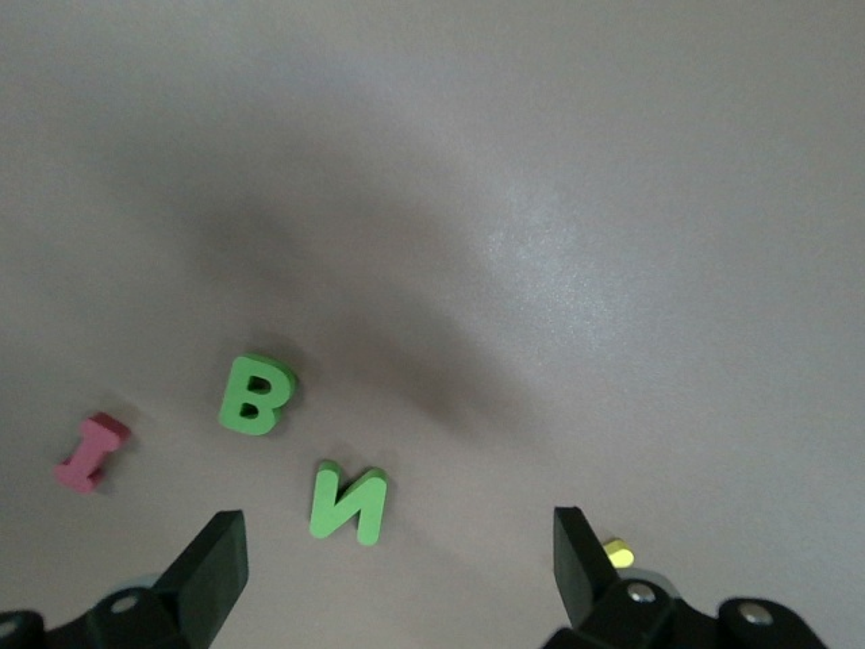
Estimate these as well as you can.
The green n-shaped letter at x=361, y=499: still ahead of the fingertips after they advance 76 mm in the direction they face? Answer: No
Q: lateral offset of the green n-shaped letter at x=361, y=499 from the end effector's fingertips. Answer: 20 mm left
